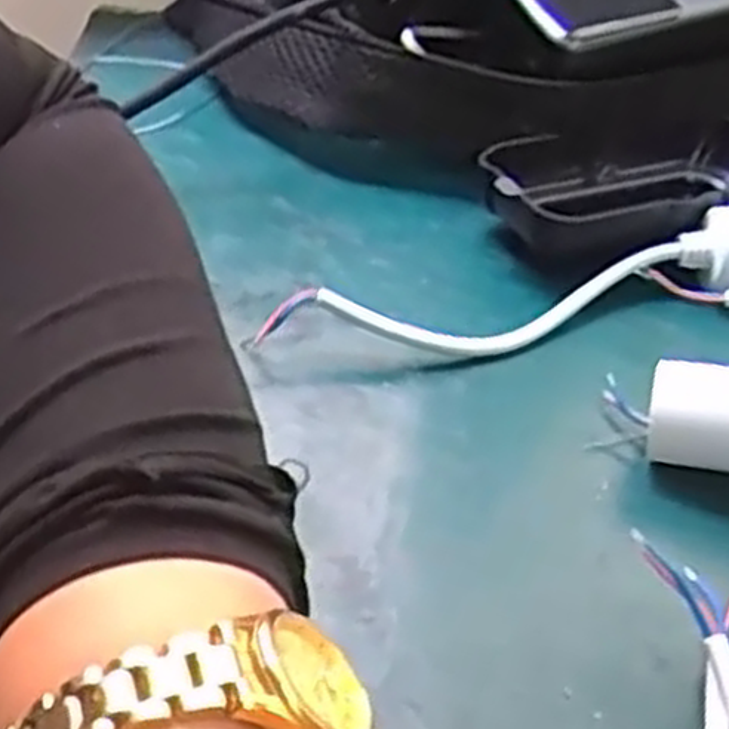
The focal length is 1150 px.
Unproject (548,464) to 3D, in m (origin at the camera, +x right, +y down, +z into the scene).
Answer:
(0.050, 0.027, 0.310)

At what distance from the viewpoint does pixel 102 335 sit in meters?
0.23

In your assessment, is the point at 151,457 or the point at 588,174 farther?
the point at 588,174

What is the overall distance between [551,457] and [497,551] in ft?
0.12

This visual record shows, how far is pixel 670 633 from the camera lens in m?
0.27

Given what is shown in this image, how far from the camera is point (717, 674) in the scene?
0.24m

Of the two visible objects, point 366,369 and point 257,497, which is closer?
point 257,497

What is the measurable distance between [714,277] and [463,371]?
0.09 metres

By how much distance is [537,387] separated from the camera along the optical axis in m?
0.33

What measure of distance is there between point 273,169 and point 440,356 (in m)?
0.12

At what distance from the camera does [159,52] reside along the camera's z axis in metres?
0.50

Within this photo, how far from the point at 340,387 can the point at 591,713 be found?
0.12 meters

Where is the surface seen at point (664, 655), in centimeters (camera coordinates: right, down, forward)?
(7.0, 6.8, 26.3)

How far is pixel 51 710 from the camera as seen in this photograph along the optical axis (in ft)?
0.58

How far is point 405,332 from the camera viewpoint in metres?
0.34

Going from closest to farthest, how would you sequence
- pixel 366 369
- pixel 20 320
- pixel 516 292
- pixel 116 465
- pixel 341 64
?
pixel 116 465 → pixel 20 320 → pixel 366 369 → pixel 516 292 → pixel 341 64

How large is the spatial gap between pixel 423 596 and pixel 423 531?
2.2 centimetres

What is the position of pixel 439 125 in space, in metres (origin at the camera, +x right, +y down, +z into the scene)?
(0.027, -0.085, 0.409)

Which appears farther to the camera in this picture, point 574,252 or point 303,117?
point 303,117

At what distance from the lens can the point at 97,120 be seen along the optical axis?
281 mm

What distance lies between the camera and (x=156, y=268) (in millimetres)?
251

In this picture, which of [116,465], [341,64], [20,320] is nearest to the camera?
[116,465]

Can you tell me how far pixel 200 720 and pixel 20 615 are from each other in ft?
0.13
